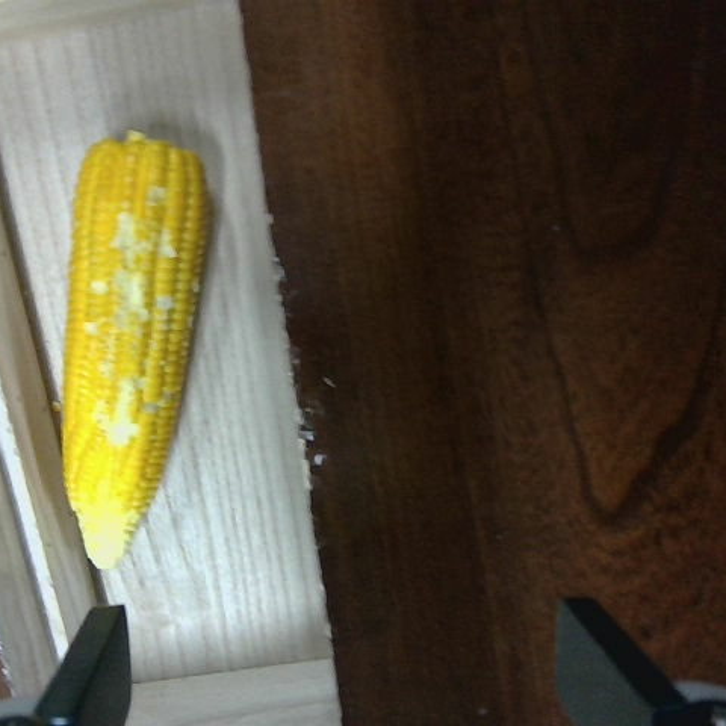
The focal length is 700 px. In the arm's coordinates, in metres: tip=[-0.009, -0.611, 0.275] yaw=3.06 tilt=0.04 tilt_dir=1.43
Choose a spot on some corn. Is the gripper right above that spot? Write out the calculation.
Corn: at (142, 197)
Spot straight below the gripper: (322, 507)
Gap right in the picture ≈ -0.062 m
Gap up in the picture ≈ 0.104 m
Picture right, in the arm's axes = (cos(yaw), sin(yaw)) = (cos(3.06), sin(3.06)) = (-0.997, 0.082)
Picture up, in the arm's axes = (-sin(yaw), cos(yaw)) = (-0.082, -0.997)
Move = gap right × picture right + gap up × picture up = -0.062 × (-0.997, 0.082) + 0.104 × (-0.082, -0.997) = (0.053, -0.109) m
New position = tip + move = (-0.009, -0.611) + (0.053, -0.109) = (0.044, -0.720) m
Distance to move = √(0.053² + (-0.109)²) = 0.121 m
Lined up (within 0.02 m)? 0.121 ≥ 0.02, so no
